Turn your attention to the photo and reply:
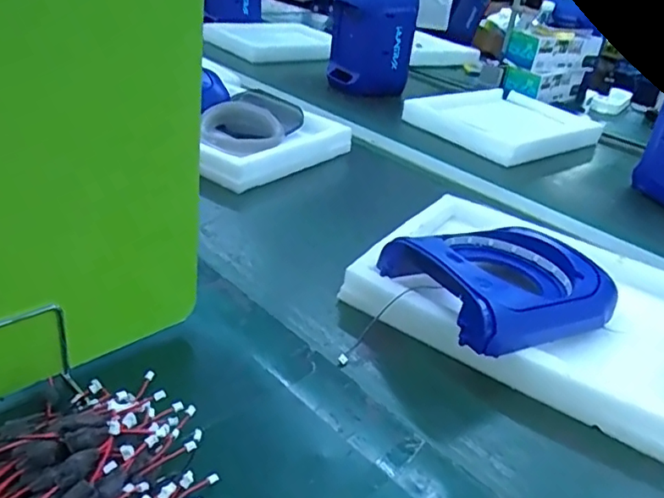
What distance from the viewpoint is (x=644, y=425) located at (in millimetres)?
485

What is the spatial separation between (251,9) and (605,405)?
1285 millimetres

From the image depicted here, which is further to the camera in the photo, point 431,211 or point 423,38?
point 423,38

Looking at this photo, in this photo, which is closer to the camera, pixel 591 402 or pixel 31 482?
pixel 31 482

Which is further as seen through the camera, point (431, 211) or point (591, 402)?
point (431, 211)

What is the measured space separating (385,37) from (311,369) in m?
0.855

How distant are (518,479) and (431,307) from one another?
0.175 m

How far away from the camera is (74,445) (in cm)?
34.5

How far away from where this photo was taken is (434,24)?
1.957 meters

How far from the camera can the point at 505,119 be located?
3.907 feet

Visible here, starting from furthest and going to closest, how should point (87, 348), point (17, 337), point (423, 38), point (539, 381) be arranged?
point (423, 38), point (539, 381), point (87, 348), point (17, 337)

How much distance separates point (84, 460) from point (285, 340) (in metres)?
0.234

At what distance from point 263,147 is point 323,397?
1.562ft

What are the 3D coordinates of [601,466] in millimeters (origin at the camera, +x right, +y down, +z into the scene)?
(231, 186, 483)

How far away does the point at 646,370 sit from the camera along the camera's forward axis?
569mm

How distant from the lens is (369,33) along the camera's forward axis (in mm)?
1177

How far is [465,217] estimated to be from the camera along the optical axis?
0.779 m

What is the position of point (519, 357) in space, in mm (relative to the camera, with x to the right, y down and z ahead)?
(168, 97, 505)

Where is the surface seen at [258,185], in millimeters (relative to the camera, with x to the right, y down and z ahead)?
(-108, -93, 832)

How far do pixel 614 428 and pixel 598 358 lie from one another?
90 mm

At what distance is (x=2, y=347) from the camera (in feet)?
1.361

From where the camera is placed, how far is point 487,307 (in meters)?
0.513

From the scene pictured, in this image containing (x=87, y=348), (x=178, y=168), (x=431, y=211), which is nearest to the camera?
(x=178, y=168)
